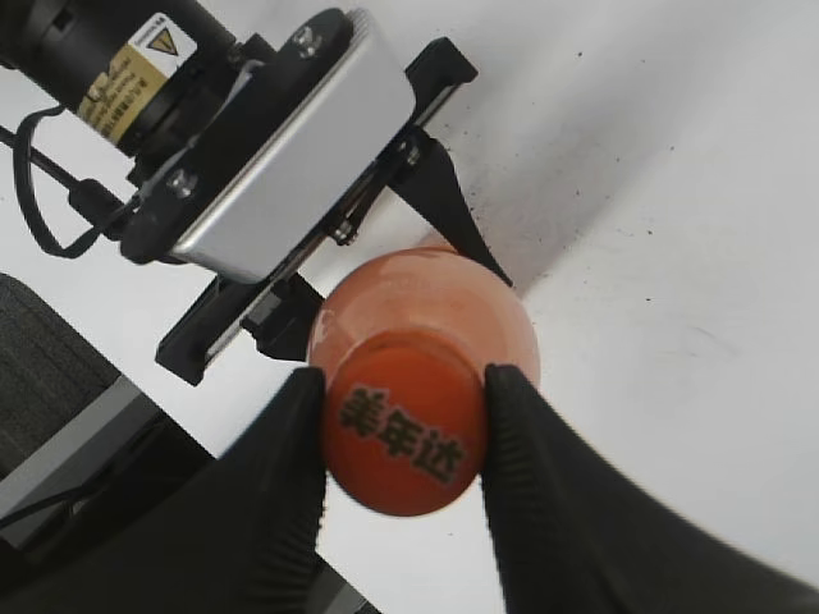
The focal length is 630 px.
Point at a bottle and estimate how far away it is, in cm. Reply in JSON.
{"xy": [405, 339], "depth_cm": 10.7}
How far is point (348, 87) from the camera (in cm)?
14.5
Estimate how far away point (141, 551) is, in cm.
6.6
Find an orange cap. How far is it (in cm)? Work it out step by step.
Position in the image: (405, 409)
Edge pixels: (405, 331), (405, 516)
Span in the image = 516 - 331 = 185 px
Physical span ≈ 3.0 cm
Depth = focal length · physical span / span in the image = 630 · 3.0 / 185 = 10.2 cm
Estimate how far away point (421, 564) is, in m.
0.36
